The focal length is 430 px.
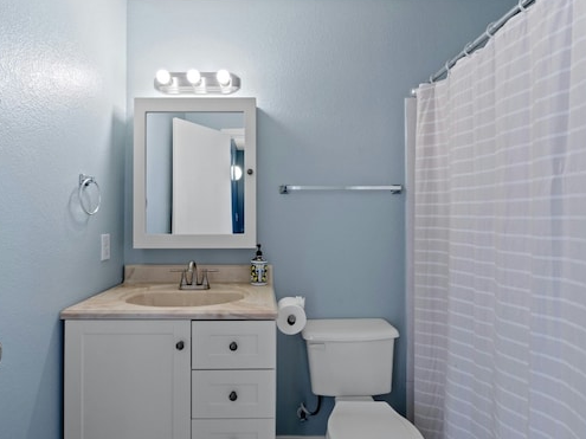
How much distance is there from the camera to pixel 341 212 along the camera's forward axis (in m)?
2.22

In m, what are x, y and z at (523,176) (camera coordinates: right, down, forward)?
(0.69, -0.13, 1.32)

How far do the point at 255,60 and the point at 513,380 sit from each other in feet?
5.86

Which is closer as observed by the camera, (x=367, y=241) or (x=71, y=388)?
(x=71, y=388)

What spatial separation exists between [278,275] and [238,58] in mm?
1136

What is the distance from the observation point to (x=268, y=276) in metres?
2.14

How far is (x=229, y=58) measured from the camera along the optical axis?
2185mm

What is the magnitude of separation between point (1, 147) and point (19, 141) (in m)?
0.08

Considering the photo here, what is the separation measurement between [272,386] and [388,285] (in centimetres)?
92

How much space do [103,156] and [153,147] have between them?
275 millimetres

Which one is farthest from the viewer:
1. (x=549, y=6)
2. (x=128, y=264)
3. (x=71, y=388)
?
(x=128, y=264)

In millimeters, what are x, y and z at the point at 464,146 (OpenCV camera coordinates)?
(653, -281, 1675)

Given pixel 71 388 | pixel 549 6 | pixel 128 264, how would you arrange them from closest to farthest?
pixel 549 6 < pixel 71 388 < pixel 128 264

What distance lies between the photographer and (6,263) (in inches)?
46.2

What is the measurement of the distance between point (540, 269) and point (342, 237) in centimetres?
109

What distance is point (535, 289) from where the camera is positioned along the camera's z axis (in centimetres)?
123

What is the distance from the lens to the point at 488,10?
89.9 inches

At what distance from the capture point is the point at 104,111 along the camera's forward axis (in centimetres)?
189

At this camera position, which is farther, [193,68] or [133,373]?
[193,68]

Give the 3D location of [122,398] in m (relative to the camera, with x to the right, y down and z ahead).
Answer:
(-0.62, 0.65, 1.51)

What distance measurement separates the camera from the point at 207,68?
2.18 metres

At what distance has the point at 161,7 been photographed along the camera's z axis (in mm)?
2164
